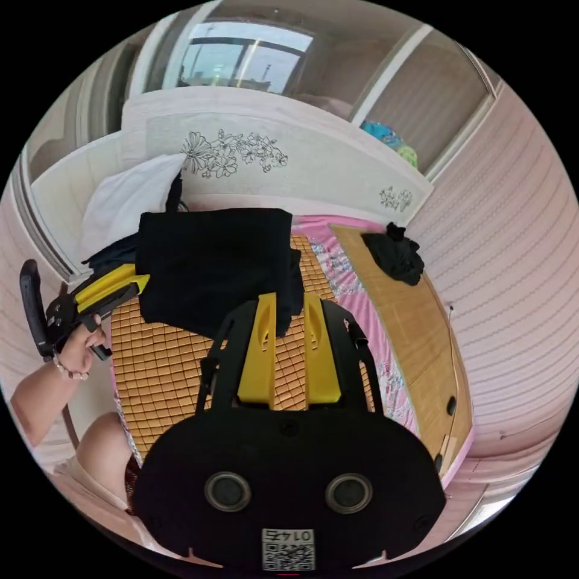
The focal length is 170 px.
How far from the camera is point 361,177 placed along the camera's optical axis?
0.81 m

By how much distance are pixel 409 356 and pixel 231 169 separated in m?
1.25

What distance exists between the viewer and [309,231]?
0.91m

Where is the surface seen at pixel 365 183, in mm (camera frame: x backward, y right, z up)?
(-849, 460, 696)

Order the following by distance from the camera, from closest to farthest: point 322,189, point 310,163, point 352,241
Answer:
1. point 310,163
2. point 322,189
3. point 352,241

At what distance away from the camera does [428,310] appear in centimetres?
98.6

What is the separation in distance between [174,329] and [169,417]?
0.28 meters

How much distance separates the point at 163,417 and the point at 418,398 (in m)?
1.11

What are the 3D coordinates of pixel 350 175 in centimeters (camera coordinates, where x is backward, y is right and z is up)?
(-78.0, 33.5, 67.7)

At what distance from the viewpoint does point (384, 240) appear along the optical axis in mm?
1025

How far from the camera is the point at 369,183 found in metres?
0.85

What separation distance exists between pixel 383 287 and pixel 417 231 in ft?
2.70

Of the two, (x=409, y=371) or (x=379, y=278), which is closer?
(x=409, y=371)

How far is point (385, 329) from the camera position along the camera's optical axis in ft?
2.51

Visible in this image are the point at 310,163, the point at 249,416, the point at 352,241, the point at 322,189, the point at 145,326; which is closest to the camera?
the point at 249,416

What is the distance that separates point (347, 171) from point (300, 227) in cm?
42.6

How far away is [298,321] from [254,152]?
72.4 cm

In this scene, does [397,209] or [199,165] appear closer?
[199,165]

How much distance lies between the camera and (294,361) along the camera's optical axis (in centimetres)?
55.9

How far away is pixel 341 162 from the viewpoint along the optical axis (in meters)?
0.70

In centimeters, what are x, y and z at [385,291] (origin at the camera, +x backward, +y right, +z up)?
(-90.0, 55.6, 3.0)

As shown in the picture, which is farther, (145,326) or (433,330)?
(433,330)

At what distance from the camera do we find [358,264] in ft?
3.02
